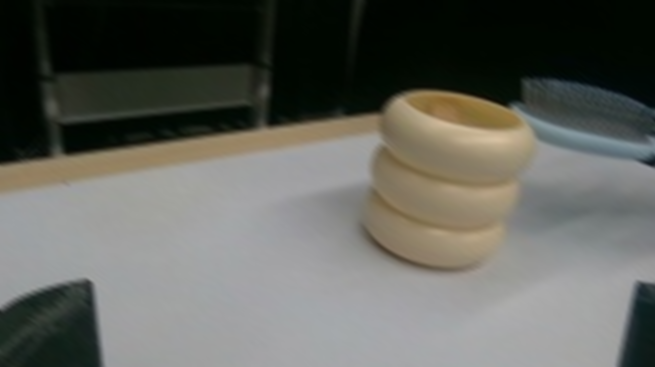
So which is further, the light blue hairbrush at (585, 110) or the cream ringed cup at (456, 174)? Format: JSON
{"answer": "light blue hairbrush"}
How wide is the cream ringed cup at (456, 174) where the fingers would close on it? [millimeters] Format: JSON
{"answer_mm": 97}
